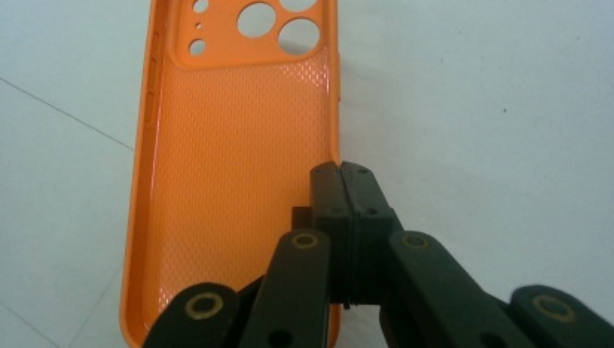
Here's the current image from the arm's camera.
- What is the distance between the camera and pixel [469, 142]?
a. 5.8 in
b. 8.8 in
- a
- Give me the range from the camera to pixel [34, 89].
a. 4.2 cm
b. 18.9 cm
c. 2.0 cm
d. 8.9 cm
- b
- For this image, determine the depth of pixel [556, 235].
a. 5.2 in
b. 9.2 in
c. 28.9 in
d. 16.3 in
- a
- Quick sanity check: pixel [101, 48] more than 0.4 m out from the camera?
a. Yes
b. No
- b
